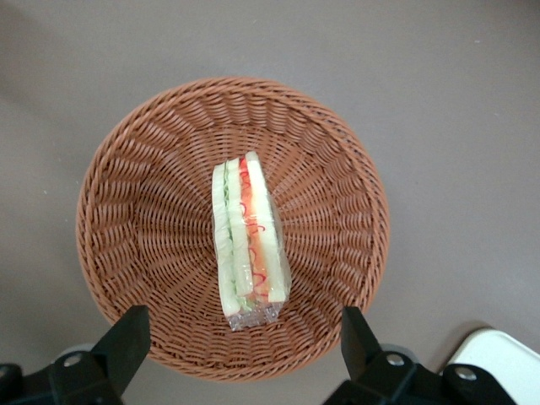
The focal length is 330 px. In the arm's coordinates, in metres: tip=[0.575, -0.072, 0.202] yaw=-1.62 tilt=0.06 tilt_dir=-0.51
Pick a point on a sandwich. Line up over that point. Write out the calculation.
Sandwich: pixel (248, 240)
Going straight down, the gripper lands at: (252, 264)
Error right in the image ≈ -0.004 m
Error up in the image ≈ 0.016 m
Image right, in the arm's axes = (cos(yaw), sin(yaw)) = (cos(-1.62), sin(-1.62)) = (-0.049, -0.999)
Image up, in the arm's axes = (-sin(yaw), cos(yaw)) = (0.999, -0.049)
Move = error right × image right + error up × image up = -0.004 × (-0.049, -0.999) + 0.016 × (0.999, -0.049) = (0.016, 0.003) m
Goal = tip + move = (0.575, -0.072) + (0.016, 0.003) = (0.591, -0.069) m
Length of the move = √(0.016² + 0.003²) = 0.016 m
Lined up to begin with (within 0.02 m)? 0.016 < 0.02, so yes
